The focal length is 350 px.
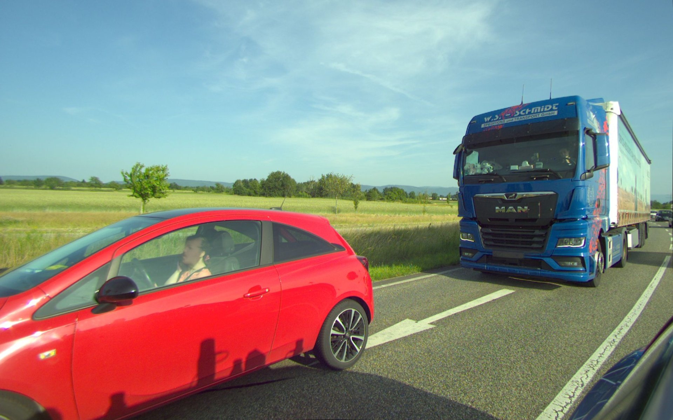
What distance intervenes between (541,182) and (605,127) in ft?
8.99

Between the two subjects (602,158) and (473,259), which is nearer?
(602,158)

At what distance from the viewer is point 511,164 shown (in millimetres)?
8346

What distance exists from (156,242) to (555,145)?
29.2 ft

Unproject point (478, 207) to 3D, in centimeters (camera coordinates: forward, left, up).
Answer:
(740, -313, -4)

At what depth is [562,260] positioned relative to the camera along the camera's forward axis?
629 centimetres

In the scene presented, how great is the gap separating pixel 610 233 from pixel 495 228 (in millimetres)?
2842

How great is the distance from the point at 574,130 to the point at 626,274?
4.07 meters

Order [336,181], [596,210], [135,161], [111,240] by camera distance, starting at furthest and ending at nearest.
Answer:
[336,181] > [135,161] > [596,210] > [111,240]

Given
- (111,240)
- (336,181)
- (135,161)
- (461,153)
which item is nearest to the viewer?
(111,240)

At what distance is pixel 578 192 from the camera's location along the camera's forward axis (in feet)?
20.3

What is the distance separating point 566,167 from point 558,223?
3.34 ft

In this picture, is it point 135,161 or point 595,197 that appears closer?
point 595,197

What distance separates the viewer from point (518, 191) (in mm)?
6882

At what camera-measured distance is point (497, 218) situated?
7167 mm

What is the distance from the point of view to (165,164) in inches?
993

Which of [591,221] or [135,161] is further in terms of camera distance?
[135,161]

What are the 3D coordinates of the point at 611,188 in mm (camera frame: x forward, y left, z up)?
(7643, -6134, 363)

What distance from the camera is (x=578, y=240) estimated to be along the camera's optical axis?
6.35 meters

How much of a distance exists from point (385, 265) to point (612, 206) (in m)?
5.55

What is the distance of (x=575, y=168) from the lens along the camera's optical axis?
6.29m

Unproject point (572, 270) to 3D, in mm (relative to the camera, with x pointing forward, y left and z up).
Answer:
(6252, -4315, -1115)

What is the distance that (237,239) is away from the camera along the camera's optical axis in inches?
112
